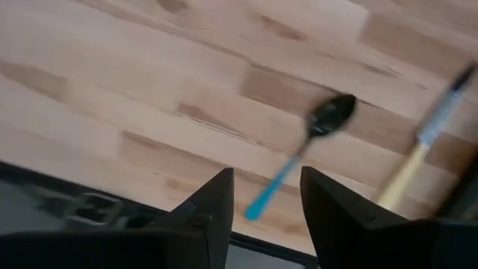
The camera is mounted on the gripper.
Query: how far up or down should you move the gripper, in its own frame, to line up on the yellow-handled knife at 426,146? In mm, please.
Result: The gripper should go 60 millimetres down.
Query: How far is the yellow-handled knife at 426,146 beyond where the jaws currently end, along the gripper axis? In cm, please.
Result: 17.8 centimetres or so.
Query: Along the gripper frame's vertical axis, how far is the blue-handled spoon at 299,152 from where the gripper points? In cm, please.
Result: The gripper should go 7.0 centimetres down.
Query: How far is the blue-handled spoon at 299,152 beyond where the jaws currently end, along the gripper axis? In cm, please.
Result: 17.9 centimetres or so.
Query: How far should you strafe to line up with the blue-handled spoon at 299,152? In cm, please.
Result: Estimate: 6.0 centimetres right.
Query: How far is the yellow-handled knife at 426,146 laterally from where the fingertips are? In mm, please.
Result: Estimate: 215 millimetres right.
